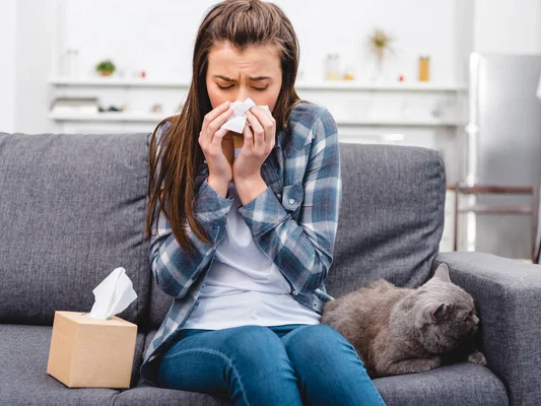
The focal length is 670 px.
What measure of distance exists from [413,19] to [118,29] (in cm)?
264

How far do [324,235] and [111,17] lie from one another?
17.0ft

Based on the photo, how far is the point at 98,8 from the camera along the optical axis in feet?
19.8

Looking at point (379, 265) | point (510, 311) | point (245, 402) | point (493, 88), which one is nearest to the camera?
point (245, 402)

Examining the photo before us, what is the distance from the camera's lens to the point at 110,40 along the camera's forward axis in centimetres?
605

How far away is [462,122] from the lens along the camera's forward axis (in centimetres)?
564

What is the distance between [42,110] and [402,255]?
4.68 metres

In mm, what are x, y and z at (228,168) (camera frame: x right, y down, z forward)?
(-85, -69, 1374)

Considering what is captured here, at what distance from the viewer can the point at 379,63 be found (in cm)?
602

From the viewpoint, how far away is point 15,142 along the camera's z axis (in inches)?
72.5

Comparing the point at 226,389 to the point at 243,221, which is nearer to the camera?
the point at 226,389

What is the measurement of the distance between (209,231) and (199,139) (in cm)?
19

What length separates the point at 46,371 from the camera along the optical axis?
139cm

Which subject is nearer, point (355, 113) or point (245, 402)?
point (245, 402)

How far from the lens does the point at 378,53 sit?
6005mm

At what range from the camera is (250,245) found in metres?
1.41

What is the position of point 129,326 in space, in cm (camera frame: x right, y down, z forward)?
(-27, 24, 132)

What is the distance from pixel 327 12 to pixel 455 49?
119 centimetres

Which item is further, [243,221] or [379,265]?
[379,265]

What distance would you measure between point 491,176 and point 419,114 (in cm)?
85

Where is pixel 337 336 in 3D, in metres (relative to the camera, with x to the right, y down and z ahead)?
(0.12, 0.24, 1.22)

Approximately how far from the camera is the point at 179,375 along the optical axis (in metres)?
1.28

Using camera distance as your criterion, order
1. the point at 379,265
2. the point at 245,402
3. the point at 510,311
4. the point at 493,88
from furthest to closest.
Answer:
the point at 493,88 > the point at 379,265 > the point at 510,311 > the point at 245,402
